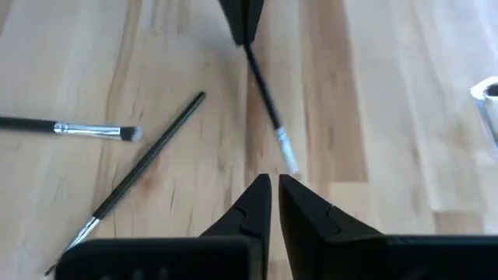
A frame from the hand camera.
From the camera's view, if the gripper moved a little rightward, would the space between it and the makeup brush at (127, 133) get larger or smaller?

larger

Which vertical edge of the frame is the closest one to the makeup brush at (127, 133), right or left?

left

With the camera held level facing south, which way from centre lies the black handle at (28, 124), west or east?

east

